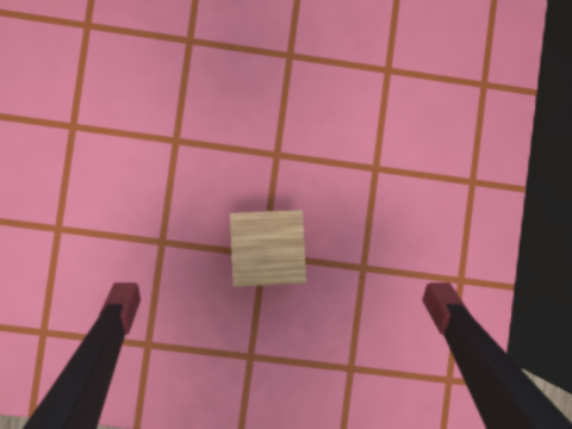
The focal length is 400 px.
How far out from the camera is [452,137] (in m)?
0.244

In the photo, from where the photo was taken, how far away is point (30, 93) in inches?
8.47

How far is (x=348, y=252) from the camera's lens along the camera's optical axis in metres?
0.235

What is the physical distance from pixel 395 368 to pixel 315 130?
0.481ft

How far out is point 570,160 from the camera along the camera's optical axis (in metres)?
0.489

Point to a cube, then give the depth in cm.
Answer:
(267, 248), 19.4 cm

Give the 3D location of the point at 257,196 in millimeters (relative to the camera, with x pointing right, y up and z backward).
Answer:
(-17, 11, -230)

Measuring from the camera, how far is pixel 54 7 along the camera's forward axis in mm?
218

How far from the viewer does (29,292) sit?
21.3cm

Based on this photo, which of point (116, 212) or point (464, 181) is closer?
point (116, 212)

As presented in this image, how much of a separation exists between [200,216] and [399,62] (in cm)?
14.8

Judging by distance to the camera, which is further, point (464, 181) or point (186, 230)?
point (464, 181)

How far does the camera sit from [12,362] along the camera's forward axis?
0.211 meters

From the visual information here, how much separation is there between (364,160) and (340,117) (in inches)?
1.13

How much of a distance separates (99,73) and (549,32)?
0.581 metres

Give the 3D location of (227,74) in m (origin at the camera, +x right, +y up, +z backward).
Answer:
(-0.034, 0.081, -0.229)

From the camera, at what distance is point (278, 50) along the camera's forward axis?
0.233 metres
